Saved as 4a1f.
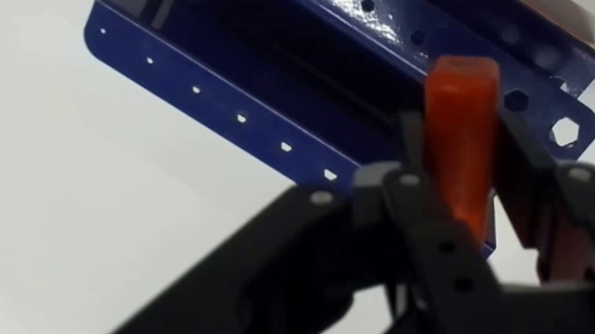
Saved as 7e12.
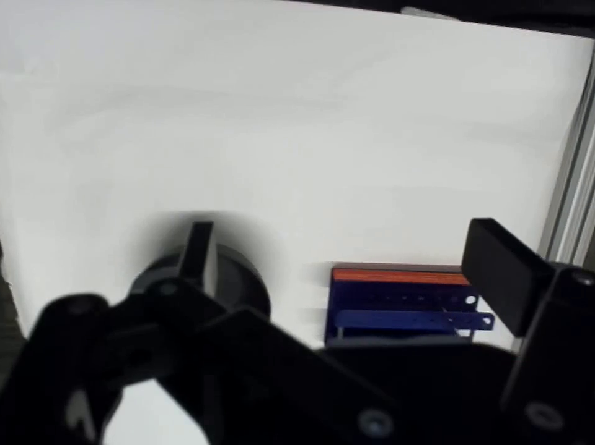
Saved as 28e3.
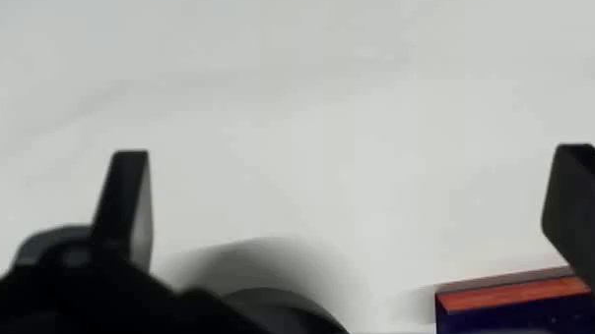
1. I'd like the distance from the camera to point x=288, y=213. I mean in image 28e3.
~60.1 cm
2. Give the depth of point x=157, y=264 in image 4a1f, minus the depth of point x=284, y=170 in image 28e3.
-15.2 cm
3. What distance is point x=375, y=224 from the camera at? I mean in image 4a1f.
~11.8 cm
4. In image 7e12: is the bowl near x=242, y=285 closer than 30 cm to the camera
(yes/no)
No
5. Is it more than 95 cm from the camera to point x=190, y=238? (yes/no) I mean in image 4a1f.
No
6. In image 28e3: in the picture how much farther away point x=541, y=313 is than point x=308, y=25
~10.3 cm
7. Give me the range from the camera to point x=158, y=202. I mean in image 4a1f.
~41.3 cm
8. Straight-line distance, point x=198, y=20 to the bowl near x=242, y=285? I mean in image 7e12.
~30.4 cm
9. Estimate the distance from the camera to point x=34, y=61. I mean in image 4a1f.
~39.7 cm
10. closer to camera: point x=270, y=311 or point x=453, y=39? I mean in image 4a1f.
Point x=270, y=311
